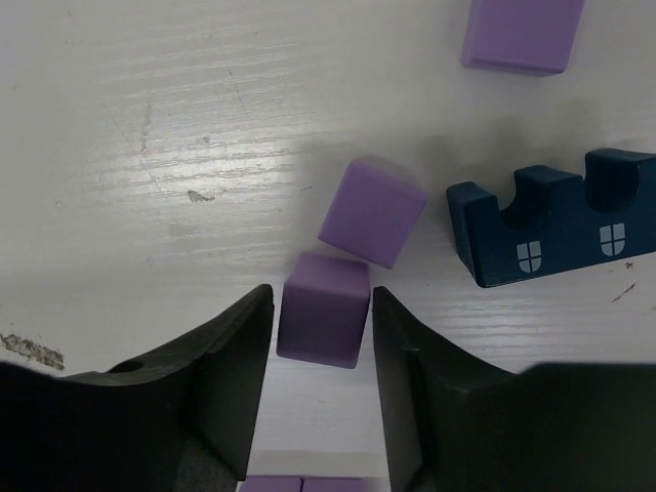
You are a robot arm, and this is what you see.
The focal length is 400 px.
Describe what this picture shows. A black two-fingered gripper is around a purple block on a scuffed white surface, with more purple blocks and a dark blue notched block with window markings nearby.
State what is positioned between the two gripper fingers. A purple block is between the two gripper fingers.
The purple cube at pixel x=323, y=326 is how far from the camera in mm? Digits only. 136
What's the range from the camera to the spot at pixel x=213, y=109 in mm? Digits only. 147
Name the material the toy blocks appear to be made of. Painted wood, most likely
From this vantage point, how far off is the dark blue notched block at pixel x=554, y=241 in mm? Digits only. 122
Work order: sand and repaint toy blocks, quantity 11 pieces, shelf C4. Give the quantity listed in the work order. 11 pieces
